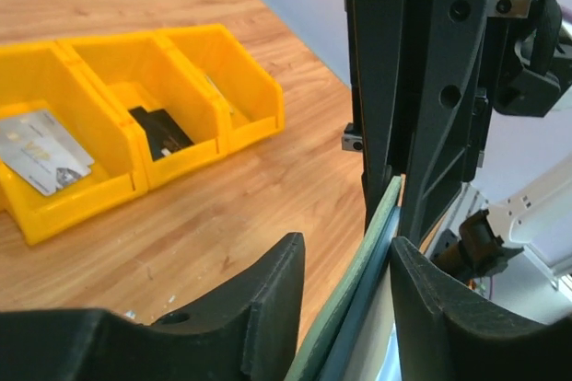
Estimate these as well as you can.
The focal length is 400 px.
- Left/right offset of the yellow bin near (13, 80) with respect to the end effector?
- 34.9 centimetres to the left.
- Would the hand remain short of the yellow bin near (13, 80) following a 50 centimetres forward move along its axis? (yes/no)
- No.
